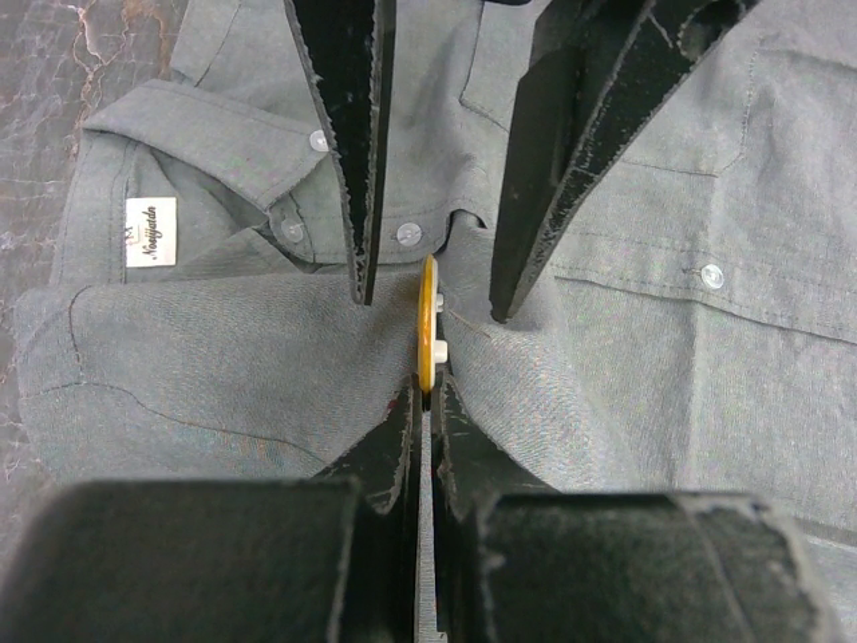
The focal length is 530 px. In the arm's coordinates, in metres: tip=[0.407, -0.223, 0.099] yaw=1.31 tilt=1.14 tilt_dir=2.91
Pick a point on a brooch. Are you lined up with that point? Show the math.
Brooch: pixel (427, 326)
Going straight down, the gripper lands at: (430, 389)
Error right in the picture ≈ 0.001 m
Error up in the picture ≈ 0.013 m
Picture right, in the arm's axes = (cos(yaw), sin(yaw)) = (cos(1.31), sin(1.31)) = (0.258, 0.966)
Picture up, in the arm's axes = (-sin(yaw), cos(yaw)) = (-0.966, 0.258)
Move = error right × picture right + error up × picture up = 0.001 × (0.258, 0.966) + 0.013 × (-0.966, 0.258) = (-0.012, 0.004) m
New position = tip + move = (0.407, -0.223) + (-0.012, 0.004) = (0.395, -0.219) m
Length of the move = √((-0.012)² + 0.004²) = 0.013 m
Lined up (within 0.02 m)? 0.013 < 0.02, so yes
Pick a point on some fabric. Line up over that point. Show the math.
Fabric: pixel (201, 348)
Going straight down, the gripper lands at: (430, 389)
Error right in the picture ≈ -0.074 m
Error up in the picture ≈ 0.015 m
Picture right, in the arm's axes = (cos(yaw), sin(yaw)) = (cos(1.31), sin(1.31)) = (0.258, 0.966)
Picture up, in the arm's axes = (-sin(yaw), cos(yaw)) = (-0.966, 0.258)
Move = error right × picture right + error up × picture up = -0.074 × (0.258, 0.966) + 0.015 × (-0.966, 0.258) = (-0.034, -0.068) m
New position = tip + move = (0.407, -0.223) + (-0.034, -0.068) = (0.373, -0.291) m
Length of the move = √((-0.034)² + (-0.068)²) = 0.076 m
Already lined up (within 0.02 m)? 0.076 ≥ 0.02, so no
